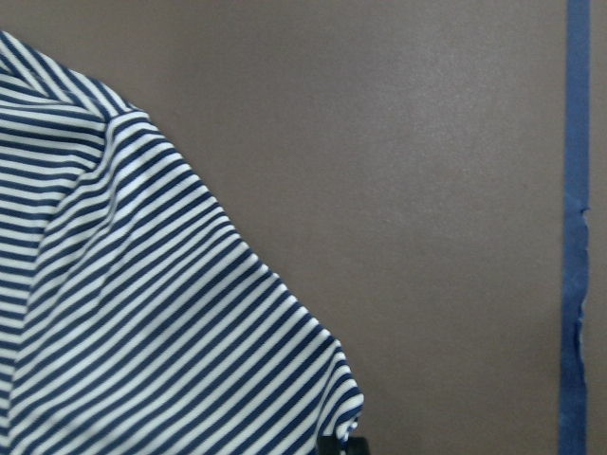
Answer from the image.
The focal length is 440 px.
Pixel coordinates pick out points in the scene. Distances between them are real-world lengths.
Q: distance between the point at <514, 437> and the point at <466, 103>?
138 mm
Looking at this photo, what's the depth of the point at <552, 51>?
Roughly 199 mm from the viewpoint.
Guess how far the point at <466, 103> is from the lens.
196 mm, roughly.
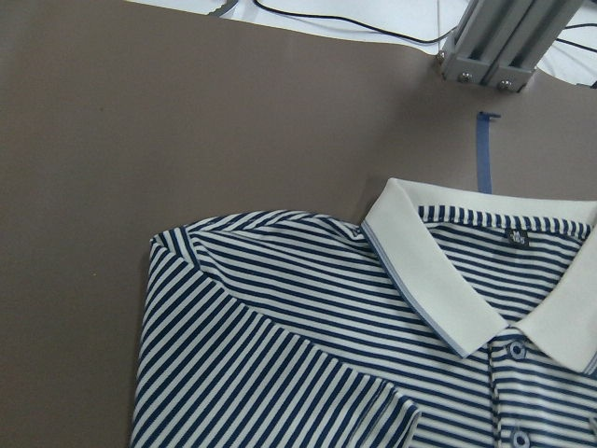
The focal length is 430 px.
Q: distance between the point at <85, 203> and the point at <381, 310>?
198 mm
Looking at this photo, what's the depth of the point at <208, 273>?
Roughly 255 mm from the viewpoint.
Guess how far the point at <381, 310> is from the lens.
264 mm, roughly.
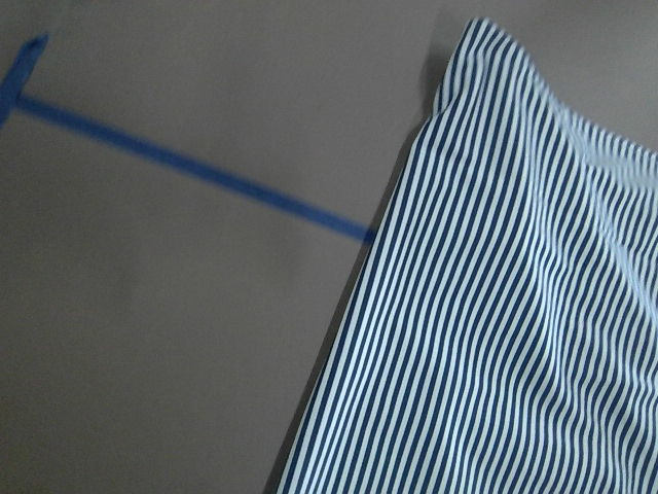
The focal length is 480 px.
Q: distance between the point at <61, 202> and the point at <90, 369>?
86 mm
Looking at this photo, what's the depth of the point at <61, 202>?
Roughly 243 mm from the viewpoint.
Guess how far the point at <618, 351> is from the lens.
308 mm, roughly.
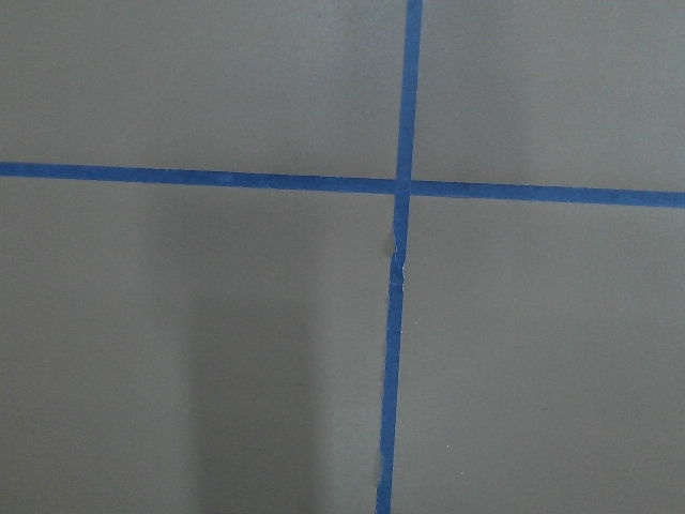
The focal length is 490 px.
Q: distance between the point at <20, 472> and the point at <56, 152>?
234 mm
Looking at this photo, what's the depth of the point at <40, 353>?
Roughly 354 mm from the viewpoint.
Guess how far the point at <55, 354> is from the lens.
354 mm, roughly.
